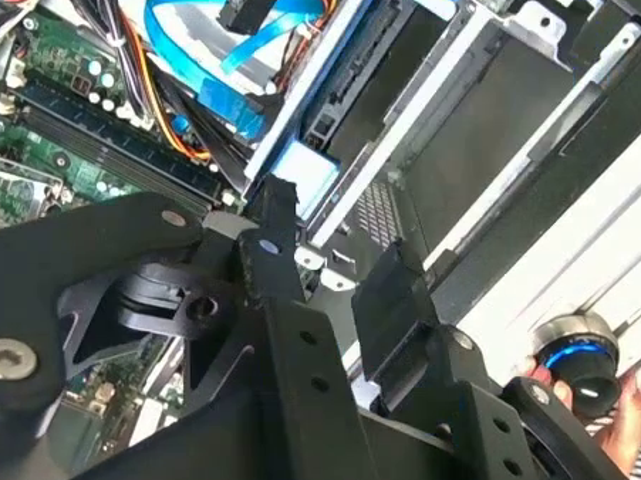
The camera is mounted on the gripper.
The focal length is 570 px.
Input: For the log: distance between pixel (37, 102) and pixel (539, 111) in meters? Format: JSON
Output: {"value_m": 0.267}
Input: Where along the depth axis is pixel (481, 118), counting from the camera in meters? Format: JSON
Output: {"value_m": 0.306}
Input: If you measured from the camera, would pixel (70, 436) or pixel (485, 196) be closer? Format: JSON
Output: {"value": "pixel (485, 196)"}
